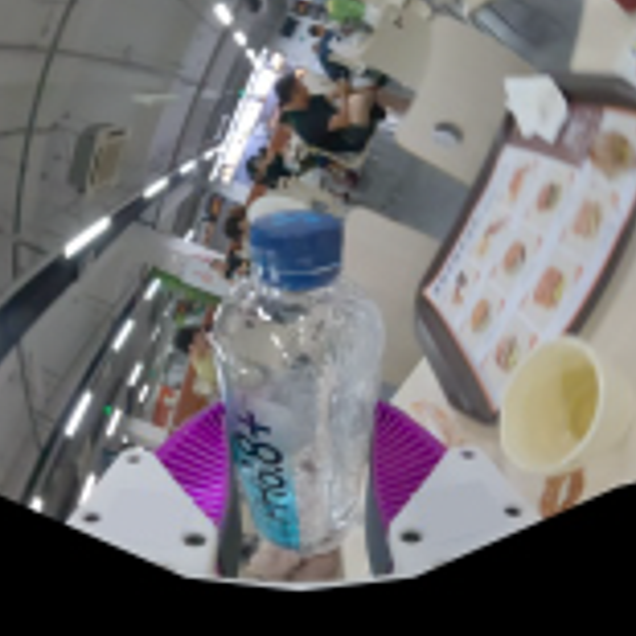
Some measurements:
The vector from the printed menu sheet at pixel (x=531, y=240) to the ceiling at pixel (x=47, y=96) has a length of 4.22 m.
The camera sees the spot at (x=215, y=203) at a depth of 6.23 m.
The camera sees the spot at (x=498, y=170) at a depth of 0.44 m.
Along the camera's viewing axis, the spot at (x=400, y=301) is 0.74 m out.
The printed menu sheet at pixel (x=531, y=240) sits 0.36 m from the camera.
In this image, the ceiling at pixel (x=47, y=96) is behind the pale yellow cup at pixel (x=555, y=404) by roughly 2.09 m.
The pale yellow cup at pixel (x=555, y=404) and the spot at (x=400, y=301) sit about 0.50 m from each other.
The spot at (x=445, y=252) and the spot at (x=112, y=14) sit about 4.51 m from each other.
